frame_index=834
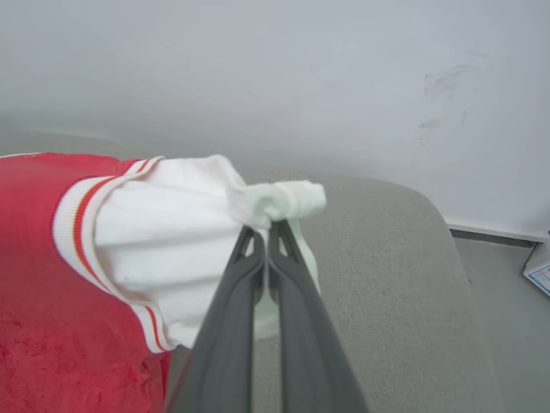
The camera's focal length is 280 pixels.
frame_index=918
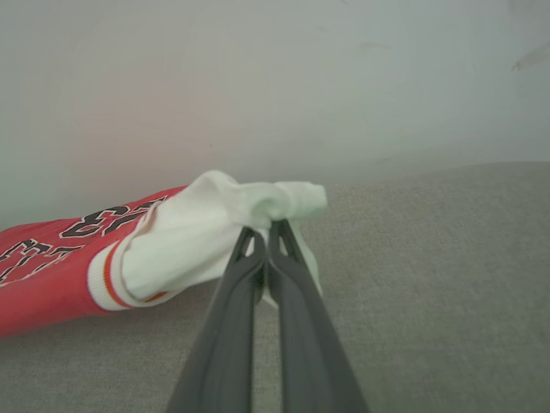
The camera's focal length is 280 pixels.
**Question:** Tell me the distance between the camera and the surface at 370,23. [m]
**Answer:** 0.315 metres

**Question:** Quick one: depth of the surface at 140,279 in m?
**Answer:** 0.136 metres

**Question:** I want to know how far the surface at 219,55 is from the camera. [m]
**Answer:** 0.333 metres

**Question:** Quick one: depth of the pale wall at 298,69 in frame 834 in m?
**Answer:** 0.500 metres

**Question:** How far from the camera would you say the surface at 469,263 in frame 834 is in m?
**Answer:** 0.812 metres

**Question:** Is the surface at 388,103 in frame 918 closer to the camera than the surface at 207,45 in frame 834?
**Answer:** Yes

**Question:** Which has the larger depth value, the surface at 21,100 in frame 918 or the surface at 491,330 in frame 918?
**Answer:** The surface at 21,100 in frame 918

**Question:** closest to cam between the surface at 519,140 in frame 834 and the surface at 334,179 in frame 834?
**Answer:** The surface at 334,179 in frame 834

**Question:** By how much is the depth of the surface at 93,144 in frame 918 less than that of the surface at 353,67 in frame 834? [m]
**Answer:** 0.081 metres

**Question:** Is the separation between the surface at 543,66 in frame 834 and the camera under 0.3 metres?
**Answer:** No

